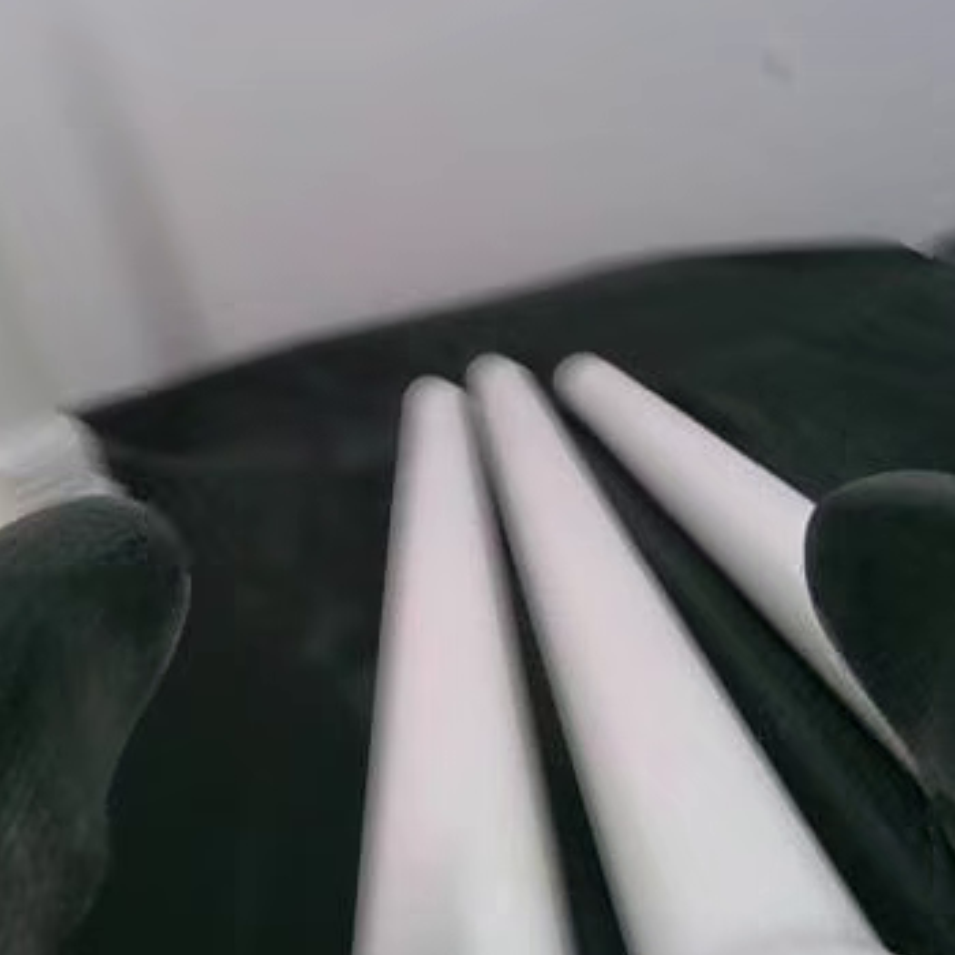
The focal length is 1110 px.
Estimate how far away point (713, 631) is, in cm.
29.4
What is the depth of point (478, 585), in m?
0.302
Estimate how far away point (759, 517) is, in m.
0.315
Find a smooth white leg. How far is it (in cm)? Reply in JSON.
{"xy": [746, 517], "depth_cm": 32.0}
